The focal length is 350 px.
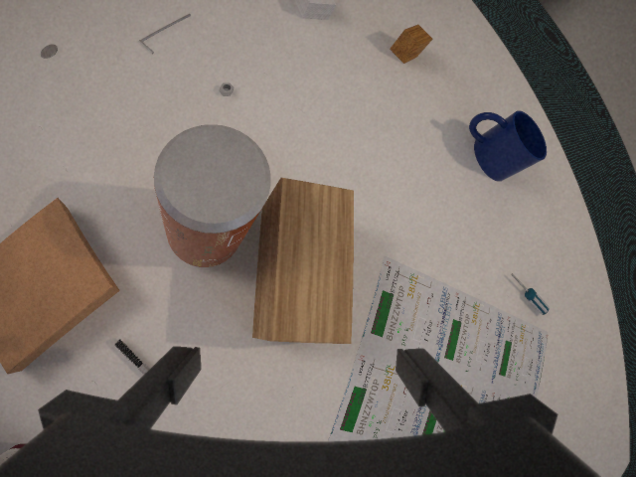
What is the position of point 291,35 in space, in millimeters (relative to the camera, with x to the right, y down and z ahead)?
(-29, -250, 382)

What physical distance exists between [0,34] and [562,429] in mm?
952

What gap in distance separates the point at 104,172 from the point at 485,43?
26.00 inches

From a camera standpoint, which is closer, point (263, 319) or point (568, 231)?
point (263, 319)

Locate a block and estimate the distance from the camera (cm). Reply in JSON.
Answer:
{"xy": [305, 264], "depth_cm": 24.1}

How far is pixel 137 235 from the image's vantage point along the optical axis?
0.887 ft

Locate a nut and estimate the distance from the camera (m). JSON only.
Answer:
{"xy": [224, 91], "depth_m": 0.324}

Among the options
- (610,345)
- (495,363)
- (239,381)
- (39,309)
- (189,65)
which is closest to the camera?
(39,309)

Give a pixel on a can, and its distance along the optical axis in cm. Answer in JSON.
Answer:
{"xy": [210, 192], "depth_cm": 17.8}

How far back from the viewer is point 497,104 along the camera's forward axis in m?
0.496

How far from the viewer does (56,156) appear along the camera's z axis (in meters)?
0.256

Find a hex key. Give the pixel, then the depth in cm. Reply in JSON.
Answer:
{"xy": [160, 30], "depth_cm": 32.1}

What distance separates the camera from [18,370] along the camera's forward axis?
0.195 m

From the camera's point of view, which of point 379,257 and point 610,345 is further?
point 610,345

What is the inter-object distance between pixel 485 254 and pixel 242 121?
0.319 metres

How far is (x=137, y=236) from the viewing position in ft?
0.887

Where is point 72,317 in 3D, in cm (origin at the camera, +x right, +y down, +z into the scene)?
(-18.2, 5.9, 21.1)

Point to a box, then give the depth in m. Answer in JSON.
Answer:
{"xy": [36, 286], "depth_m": 0.205}

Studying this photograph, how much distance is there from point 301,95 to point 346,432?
345mm

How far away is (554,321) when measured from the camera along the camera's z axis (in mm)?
428

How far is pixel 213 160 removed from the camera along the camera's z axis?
183mm

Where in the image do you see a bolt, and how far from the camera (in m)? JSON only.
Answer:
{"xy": [131, 357], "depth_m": 0.238}

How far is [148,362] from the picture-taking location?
0.818 feet
